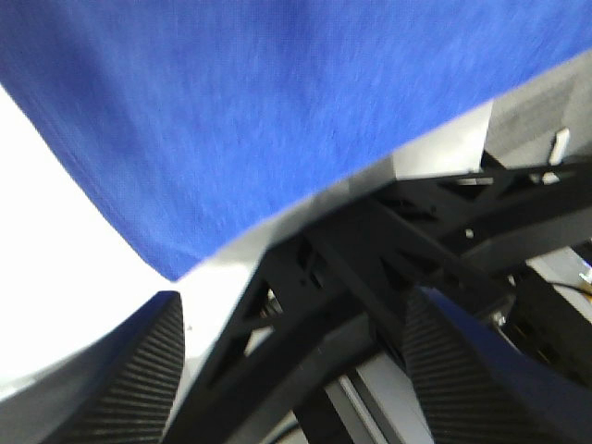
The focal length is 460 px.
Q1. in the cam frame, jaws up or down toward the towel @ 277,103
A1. up

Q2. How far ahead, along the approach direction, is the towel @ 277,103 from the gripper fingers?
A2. approximately 2.5 inches

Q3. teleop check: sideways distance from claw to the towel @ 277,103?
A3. 0.2 inches left

